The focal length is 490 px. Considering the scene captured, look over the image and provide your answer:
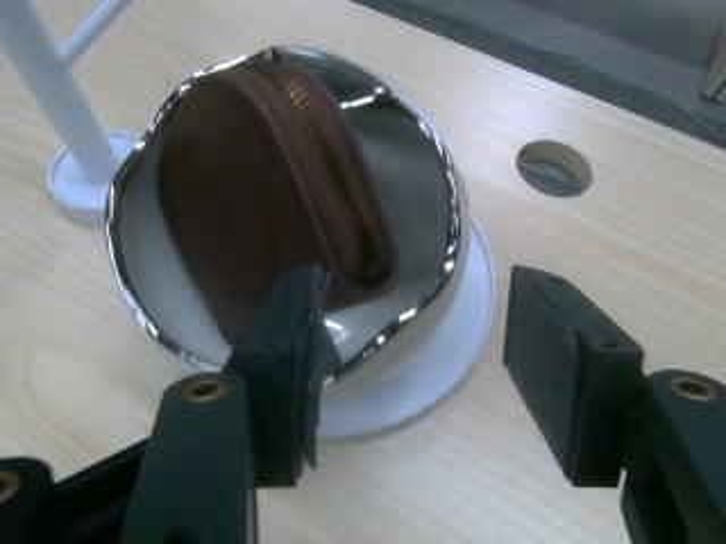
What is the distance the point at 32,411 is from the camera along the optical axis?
22.2 centimetres

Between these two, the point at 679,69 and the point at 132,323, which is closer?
the point at 132,323

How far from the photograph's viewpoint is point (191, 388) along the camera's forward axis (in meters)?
0.07

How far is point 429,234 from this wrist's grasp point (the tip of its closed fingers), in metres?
0.07

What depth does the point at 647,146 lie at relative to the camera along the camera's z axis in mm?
337

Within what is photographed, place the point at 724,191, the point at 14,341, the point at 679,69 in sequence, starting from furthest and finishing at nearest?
the point at 679,69 > the point at 724,191 > the point at 14,341

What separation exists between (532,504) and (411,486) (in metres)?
0.05

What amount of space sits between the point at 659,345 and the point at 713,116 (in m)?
1.48

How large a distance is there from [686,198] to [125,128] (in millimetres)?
362

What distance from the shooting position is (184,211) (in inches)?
7.42

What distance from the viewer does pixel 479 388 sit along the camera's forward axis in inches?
9.37

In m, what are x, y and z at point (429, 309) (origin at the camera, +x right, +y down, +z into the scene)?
(0.022, 0.012, 0.164)

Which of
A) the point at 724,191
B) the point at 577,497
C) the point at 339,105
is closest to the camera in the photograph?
the point at 339,105

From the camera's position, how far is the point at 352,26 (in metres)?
0.38

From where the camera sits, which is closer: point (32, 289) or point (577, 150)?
point (32, 289)

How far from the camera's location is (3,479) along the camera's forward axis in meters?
0.06

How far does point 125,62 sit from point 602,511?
0.39 metres

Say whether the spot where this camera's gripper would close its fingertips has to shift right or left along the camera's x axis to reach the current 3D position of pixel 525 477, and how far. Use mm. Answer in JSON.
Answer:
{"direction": "right", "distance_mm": 62}

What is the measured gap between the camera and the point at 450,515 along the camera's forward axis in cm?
20.8

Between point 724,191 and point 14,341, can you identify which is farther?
point 724,191

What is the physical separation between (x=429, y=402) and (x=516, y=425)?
46mm

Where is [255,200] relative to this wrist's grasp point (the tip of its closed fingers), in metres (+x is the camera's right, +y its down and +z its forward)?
(-0.044, -0.029, 0.041)

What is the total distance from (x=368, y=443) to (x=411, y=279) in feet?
0.30

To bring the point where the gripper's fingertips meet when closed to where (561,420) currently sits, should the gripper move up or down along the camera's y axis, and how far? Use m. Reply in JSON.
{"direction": "down", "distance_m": 0.017}

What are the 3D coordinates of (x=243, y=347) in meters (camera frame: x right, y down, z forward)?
(-0.017, 0.011, 0.073)

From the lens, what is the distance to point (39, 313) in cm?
24.6

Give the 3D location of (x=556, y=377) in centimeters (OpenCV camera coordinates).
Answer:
(3.1, 1.7, 7.9)
